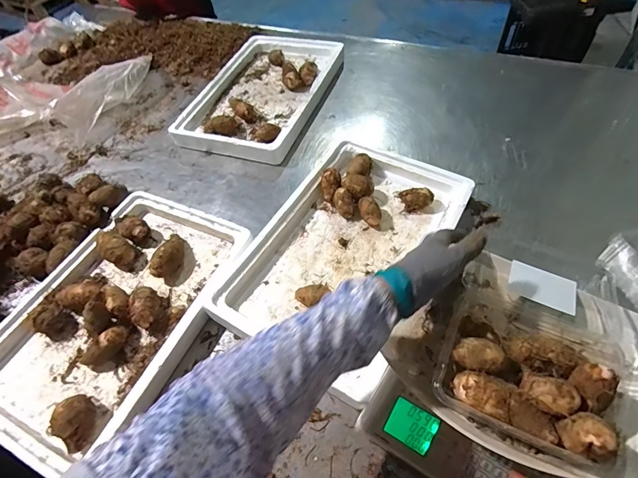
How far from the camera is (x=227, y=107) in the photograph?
958 mm

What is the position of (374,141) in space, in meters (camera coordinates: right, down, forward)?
(0.132, -0.232, 0.863)

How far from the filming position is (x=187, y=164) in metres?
0.88

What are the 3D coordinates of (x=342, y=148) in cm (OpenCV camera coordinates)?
(5.0, -19.5, 77.9)

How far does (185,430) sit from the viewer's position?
25.4 centimetres

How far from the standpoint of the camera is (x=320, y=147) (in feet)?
2.79

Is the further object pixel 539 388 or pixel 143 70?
pixel 143 70

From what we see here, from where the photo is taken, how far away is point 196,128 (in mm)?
915

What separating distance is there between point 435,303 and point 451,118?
59.5cm

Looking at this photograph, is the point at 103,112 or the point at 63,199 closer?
the point at 63,199

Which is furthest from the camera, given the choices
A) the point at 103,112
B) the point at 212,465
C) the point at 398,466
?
the point at 103,112

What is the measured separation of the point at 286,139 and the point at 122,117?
0.51 metres

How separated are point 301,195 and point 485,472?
510 millimetres

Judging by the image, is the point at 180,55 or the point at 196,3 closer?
the point at 180,55

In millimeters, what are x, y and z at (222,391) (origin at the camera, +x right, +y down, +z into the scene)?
(-79, 125, 297)

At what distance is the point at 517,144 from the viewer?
0.83m

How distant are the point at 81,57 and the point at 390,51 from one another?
1.03 m

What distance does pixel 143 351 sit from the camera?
1.884ft

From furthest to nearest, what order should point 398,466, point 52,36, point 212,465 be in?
point 52,36 > point 398,466 > point 212,465

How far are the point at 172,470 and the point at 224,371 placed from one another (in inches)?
3.40

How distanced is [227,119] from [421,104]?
49.5 cm

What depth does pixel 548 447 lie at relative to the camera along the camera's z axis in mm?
344

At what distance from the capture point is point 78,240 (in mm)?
704
